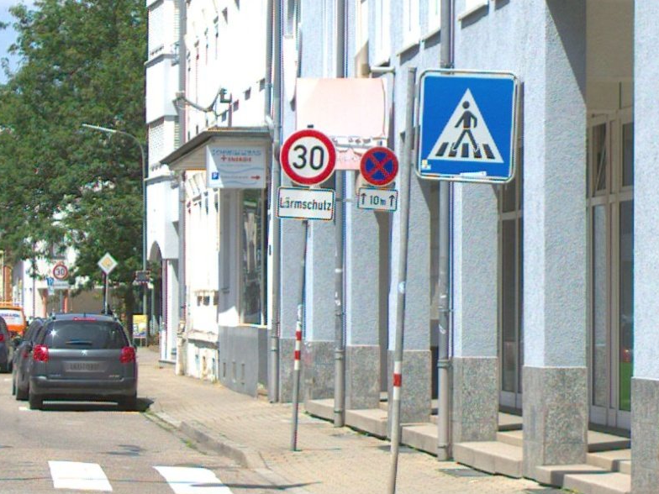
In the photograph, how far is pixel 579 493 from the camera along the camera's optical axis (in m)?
22.9

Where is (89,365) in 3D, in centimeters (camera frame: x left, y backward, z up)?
(368, -4415, -181)

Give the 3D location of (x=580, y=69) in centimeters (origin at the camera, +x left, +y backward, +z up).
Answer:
(-204, -2363, 144)

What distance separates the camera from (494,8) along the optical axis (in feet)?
90.4

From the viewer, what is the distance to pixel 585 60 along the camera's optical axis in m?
23.6

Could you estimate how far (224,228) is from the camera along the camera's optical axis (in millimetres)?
60376

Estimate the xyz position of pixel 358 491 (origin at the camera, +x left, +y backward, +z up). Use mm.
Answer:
(-257, -25695, -2172)

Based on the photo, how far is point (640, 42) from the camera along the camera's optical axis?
2388 cm

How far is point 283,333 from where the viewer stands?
151 ft

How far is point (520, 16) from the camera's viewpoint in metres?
26.0

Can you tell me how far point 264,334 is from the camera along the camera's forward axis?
49.6 meters

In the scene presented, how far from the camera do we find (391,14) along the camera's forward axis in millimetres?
34741
